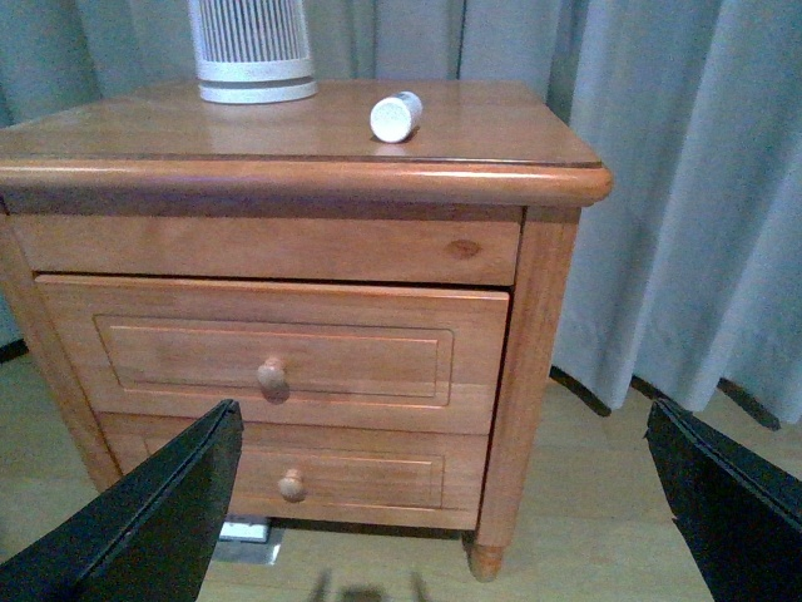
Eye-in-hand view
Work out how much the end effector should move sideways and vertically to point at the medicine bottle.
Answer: Go 1.2 centimetres left and 1.0 centimetres up.
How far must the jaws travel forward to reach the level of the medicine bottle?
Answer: Approximately 29.9 centimetres.
